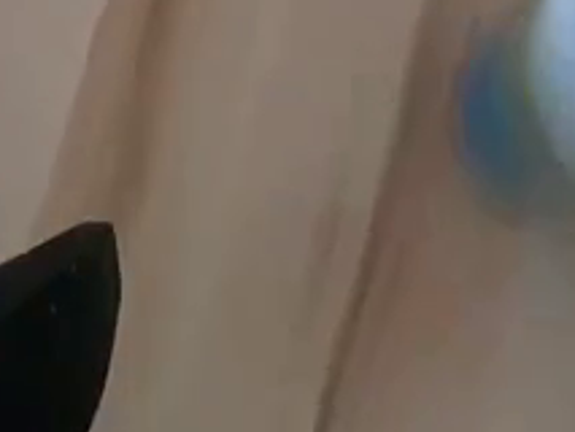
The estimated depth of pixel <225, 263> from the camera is 0.260 metres.
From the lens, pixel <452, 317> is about 0.259 metres away.
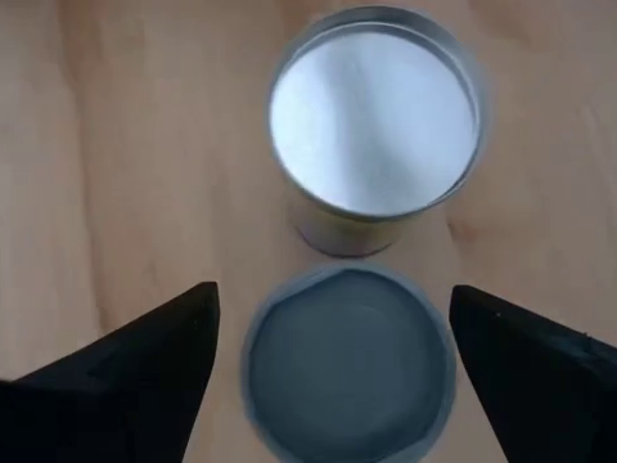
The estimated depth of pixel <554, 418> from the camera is 0.071 metres.
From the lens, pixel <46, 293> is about 0.212 metres away.
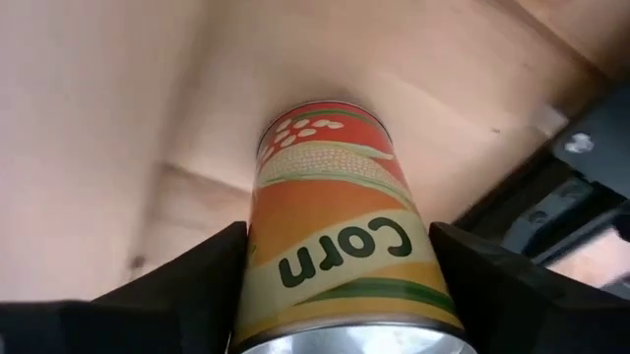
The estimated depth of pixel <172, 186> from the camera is 0.173 metres.
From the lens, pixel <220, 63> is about 0.131 metres away.
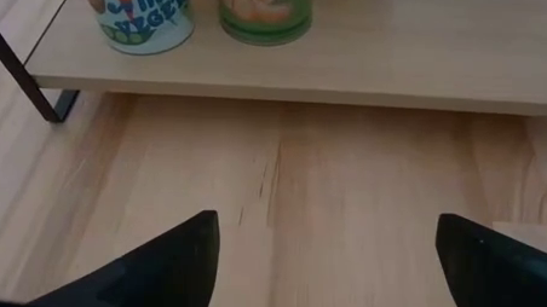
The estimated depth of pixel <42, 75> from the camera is 0.258 metres.
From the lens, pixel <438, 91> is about 0.248 metres away.
